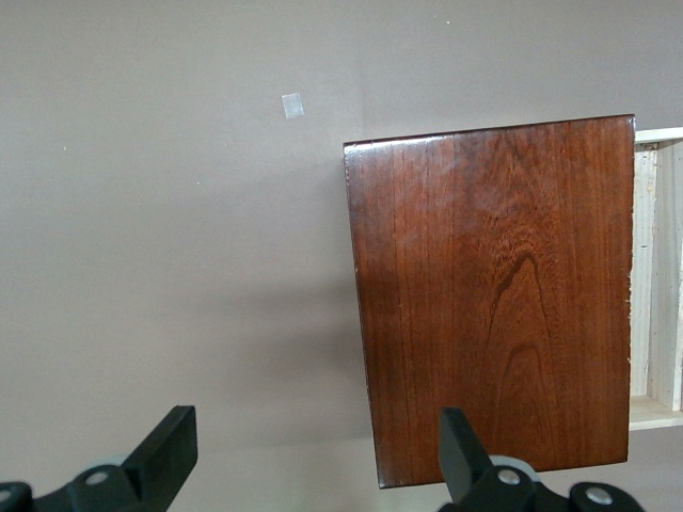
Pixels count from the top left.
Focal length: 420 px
Relative to my gripper, is the box at (496,293) on the left or the right?
A: right
B: left
A

After going 520 mm forward, am I still short of the box at (496,293)?
A: No
B: Yes
A

